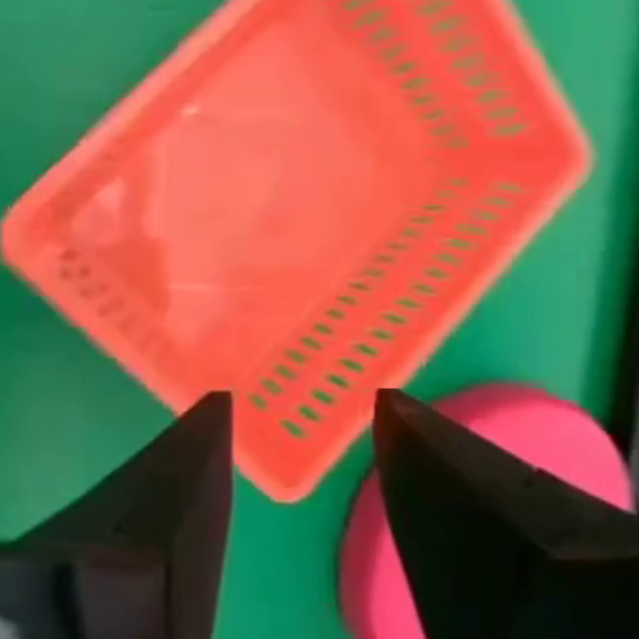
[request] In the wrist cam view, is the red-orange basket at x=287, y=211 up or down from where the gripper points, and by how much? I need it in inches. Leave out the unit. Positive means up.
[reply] 0.3
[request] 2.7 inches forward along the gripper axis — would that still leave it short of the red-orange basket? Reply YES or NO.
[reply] YES
